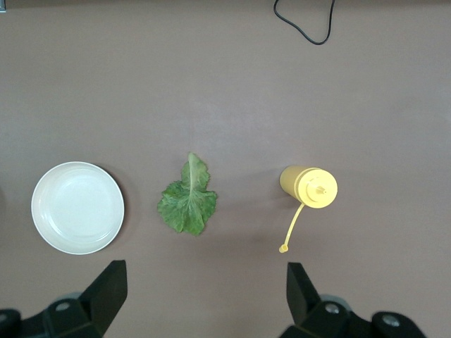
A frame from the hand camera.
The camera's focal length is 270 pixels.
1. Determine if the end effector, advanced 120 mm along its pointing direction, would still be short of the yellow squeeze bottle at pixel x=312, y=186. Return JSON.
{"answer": true}
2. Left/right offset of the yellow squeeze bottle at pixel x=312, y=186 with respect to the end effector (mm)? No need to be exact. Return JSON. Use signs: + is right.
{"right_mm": 144}
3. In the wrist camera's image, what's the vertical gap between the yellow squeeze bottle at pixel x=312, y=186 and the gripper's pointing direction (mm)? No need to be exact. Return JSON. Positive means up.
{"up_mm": 6}
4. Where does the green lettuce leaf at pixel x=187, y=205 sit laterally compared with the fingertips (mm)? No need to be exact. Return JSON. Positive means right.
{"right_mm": -71}
